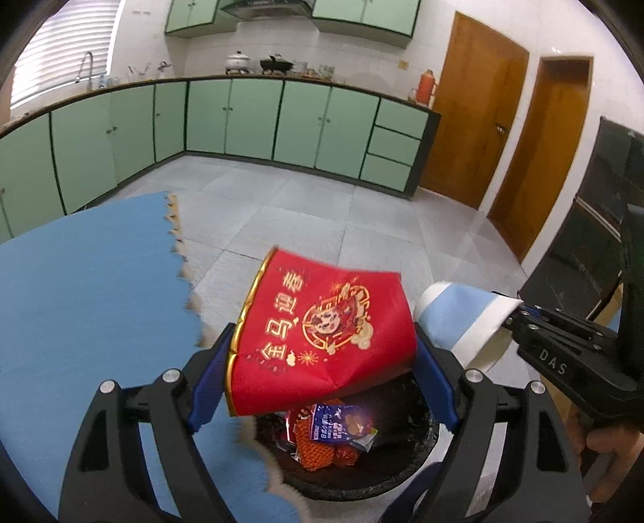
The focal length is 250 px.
[request] At what distance from the camera does the spot at pixel (357, 204) appear (meters)?
[reply] 1.67
[request] Say whether the spot at pixel (391, 77) sits closer to the lens than the spot at pixel (362, 317) does. Write 1 for yes and 0 for no.
[reply] 0
[request] So how far away from us is the spot at pixel (510, 138) in this picture (meters)?
[reply] 1.78
